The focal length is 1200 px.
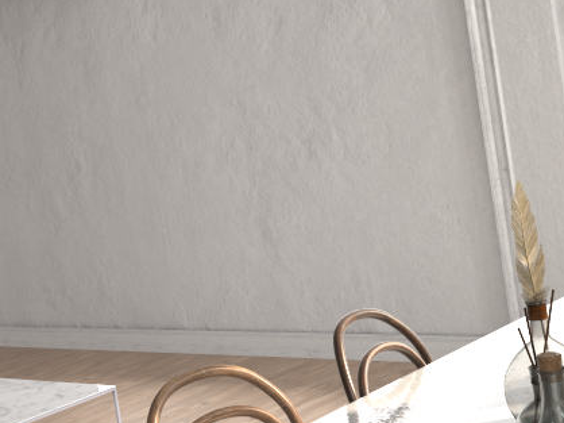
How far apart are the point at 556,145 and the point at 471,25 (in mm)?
691

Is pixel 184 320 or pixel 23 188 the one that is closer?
pixel 184 320

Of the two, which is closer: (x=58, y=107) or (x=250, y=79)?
(x=250, y=79)

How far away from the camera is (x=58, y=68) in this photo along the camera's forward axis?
7.57 meters

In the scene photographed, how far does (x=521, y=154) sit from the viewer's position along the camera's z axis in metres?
5.65

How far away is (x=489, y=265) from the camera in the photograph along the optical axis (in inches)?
231

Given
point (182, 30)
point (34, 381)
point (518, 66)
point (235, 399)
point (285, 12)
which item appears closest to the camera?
point (34, 381)

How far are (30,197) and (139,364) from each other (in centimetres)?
155

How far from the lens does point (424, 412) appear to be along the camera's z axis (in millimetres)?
2443

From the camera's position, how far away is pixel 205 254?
7036 mm

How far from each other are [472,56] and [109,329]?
3.18 m

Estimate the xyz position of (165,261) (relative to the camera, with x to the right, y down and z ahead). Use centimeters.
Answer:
(-71, 30, 725)

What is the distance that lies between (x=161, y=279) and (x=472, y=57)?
102 inches

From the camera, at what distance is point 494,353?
2849mm

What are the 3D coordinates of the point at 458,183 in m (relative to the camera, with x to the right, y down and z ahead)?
(0.86, -0.14, 5.89)

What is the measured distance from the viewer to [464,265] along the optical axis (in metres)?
5.95

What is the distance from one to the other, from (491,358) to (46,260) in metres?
5.55

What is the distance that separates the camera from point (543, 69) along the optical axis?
5.51 metres

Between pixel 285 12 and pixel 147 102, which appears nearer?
pixel 285 12

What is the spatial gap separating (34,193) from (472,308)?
3.30m

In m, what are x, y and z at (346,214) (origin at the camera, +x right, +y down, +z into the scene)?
(0.34, 0.01, 6.35)

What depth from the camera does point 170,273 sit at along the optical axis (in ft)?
23.8

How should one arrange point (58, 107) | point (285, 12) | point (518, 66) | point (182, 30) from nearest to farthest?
point (518, 66)
point (285, 12)
point (182, 30)
point (58, 107)
